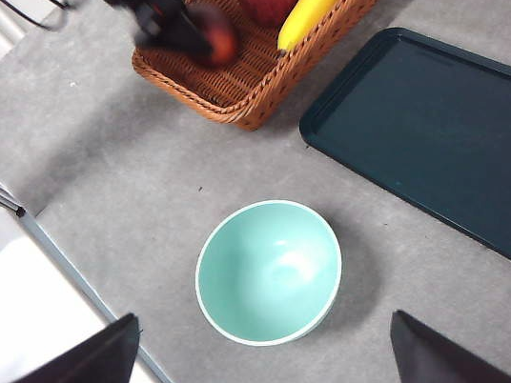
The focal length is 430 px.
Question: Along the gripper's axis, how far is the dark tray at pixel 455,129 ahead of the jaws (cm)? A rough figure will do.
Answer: about 30 cm

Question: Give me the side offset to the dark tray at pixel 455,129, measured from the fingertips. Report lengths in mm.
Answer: right 174 mm

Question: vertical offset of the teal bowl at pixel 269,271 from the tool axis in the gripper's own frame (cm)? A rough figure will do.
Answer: down 11 cm

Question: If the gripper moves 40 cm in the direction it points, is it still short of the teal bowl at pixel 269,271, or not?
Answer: no

